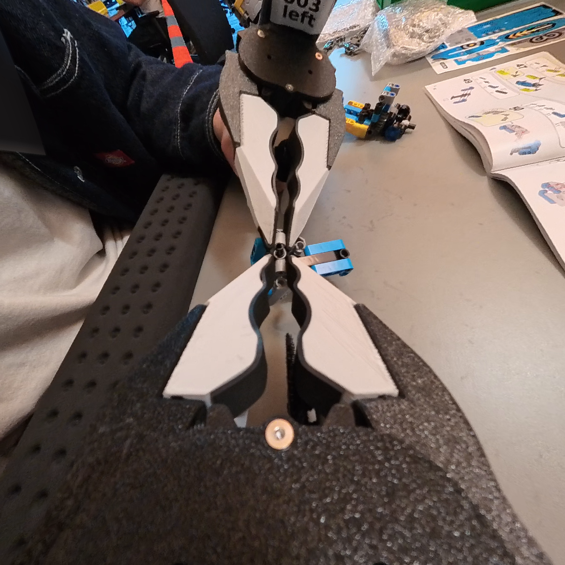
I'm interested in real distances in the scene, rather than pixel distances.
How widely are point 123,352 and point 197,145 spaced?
0.762 feet

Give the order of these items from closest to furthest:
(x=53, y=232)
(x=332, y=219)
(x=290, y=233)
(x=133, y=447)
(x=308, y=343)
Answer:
(x=133, y=447) < (x=308, y=343) < (x=290, y=233) < (x=332, y=219) < (x=53, y=232)

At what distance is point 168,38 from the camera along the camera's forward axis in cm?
232.5

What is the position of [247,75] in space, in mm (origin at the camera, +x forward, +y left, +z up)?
(160, 24, 140)

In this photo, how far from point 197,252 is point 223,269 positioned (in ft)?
0.117

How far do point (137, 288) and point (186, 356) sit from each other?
7.43 inches

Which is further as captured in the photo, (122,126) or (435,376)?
(122,126)

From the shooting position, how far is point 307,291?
10.2 cm

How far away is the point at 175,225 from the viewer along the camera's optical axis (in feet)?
0.851

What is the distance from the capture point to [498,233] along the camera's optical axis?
18.3cm

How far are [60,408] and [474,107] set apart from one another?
0.476 meters

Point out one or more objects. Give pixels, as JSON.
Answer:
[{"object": "small grey connector", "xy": [279, 255]}]

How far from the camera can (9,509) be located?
0.487ft

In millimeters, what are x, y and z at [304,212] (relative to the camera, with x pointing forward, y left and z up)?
(157, -15, 46)

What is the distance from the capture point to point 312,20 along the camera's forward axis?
164 millimetres

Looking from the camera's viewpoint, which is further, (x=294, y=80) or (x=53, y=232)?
(x=53, y=232)

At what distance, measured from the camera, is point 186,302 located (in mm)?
221

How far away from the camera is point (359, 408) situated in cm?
6.1
